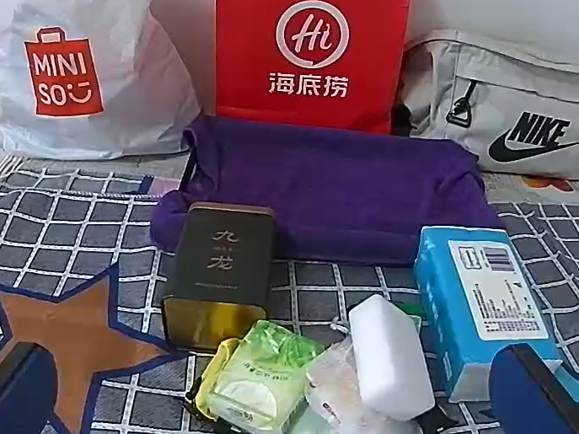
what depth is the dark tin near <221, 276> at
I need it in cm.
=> The dark tin near <221, 276> lies at roughly 38.6 cm from the camera.
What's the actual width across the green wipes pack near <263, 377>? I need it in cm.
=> The width across the green wipes pack near <263, 377> works out to 5.7 cm.
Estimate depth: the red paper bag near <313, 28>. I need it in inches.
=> The distance from the camera to the red paper bag near <313, 28> is 23.0 in.
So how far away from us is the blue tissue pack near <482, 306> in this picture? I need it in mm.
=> Along the camera's viewing axis, the blue tissue pack near <482, 306> is 385 mm out.
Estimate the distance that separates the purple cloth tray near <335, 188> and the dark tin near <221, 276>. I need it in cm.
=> From the purple cloth tray near <335, 188> to the dark tin near <221, 276> it is 25.1 cm.
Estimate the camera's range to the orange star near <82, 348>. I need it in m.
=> Looking through the camera, the orange star near <82, 348> is about 0.389 m away.
